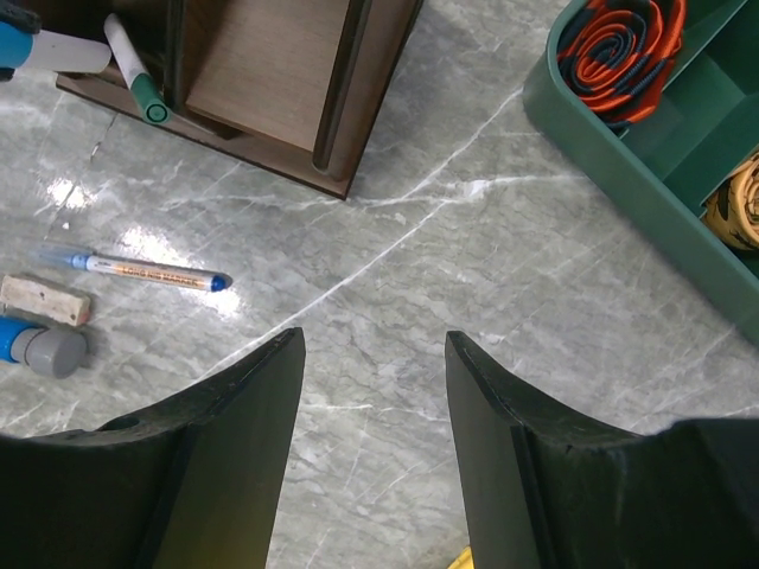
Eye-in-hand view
Would the test x > width / 2 evaluate to true for the organiser at (670, 160)?
Answer: Yes
Pulling the tan eraser toward the side edge of the photo it's closest to: left or right?
Answer: Left
Is it false that the tan eraser sits left of the photo's centre?
Answer: No
